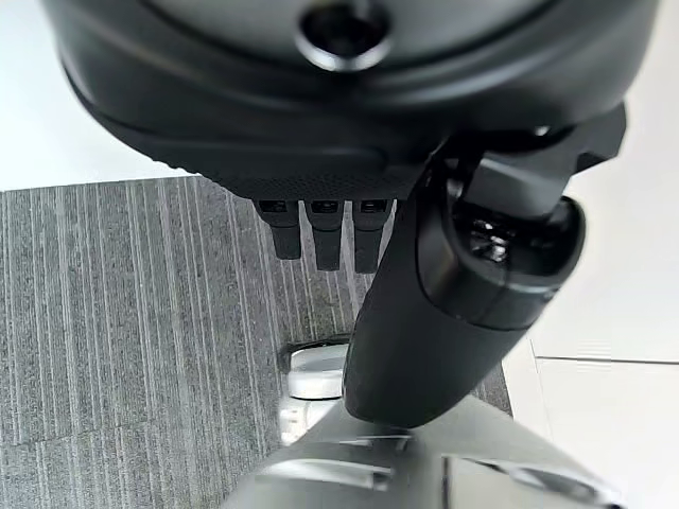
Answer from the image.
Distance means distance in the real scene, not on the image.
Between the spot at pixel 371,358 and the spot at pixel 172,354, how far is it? 0.54 m or so.
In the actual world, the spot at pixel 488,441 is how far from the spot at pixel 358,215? I get 0.09 m.
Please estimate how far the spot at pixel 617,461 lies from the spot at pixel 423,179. About 0.53 m, straight-line.
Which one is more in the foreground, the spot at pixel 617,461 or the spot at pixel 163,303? The spot at pixel 617,461, by the look of it.
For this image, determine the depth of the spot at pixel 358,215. I'd estimate 0.13 m.
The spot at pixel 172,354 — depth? I'd say 0.52 m.
